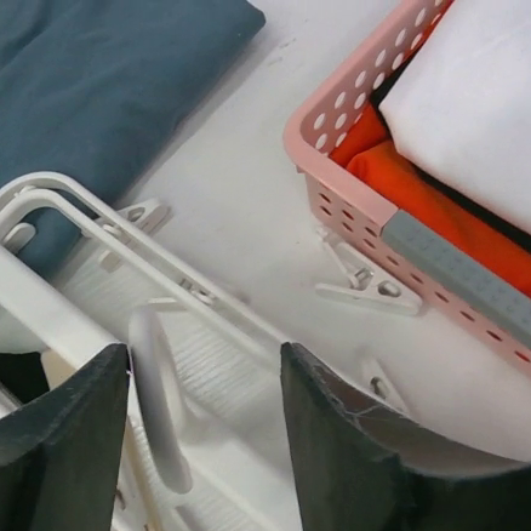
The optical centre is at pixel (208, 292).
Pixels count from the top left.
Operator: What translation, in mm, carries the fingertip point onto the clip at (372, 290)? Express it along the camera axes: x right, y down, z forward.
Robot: (90, -18, 131)
